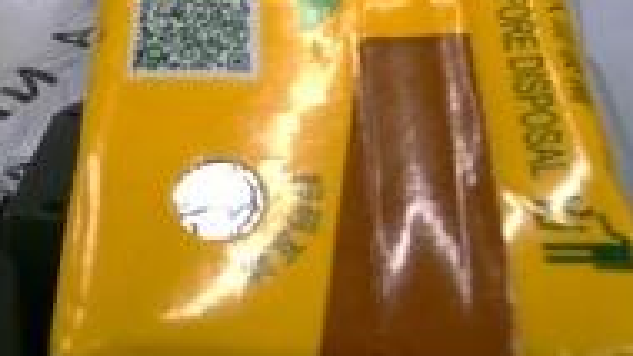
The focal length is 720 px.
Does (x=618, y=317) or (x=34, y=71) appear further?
(x=34, y=71)

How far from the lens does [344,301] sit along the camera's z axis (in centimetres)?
6.2

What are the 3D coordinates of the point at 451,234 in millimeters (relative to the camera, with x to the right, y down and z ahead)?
(11, 5, 67)

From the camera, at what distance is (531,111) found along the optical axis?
0.243ft

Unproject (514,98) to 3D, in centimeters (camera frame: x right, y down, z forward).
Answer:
(1.9, -0.8, 7.5)

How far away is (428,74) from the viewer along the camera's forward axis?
7.4cm

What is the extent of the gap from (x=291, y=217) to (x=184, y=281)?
0.011 metres

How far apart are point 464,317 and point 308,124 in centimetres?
2.2

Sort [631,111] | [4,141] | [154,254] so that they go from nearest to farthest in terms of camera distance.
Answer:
[154,254], [4,141], [631,111]

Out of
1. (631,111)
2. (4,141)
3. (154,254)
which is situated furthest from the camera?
(631,111)

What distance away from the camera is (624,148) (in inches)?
12.28

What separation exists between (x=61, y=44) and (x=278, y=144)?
188mm

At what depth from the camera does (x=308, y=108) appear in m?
0.070

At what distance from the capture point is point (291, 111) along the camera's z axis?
69 millimetres

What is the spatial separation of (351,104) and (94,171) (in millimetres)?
25

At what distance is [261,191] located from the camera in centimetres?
6.5

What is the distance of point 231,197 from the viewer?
65mm

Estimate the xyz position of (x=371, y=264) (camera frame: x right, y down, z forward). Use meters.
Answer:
(0.004, 0.007, 0.064)

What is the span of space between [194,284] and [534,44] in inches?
1.69

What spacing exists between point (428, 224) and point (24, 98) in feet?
0.597

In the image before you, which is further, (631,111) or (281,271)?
(631,111)

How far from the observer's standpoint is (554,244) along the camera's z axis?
0.224 feet
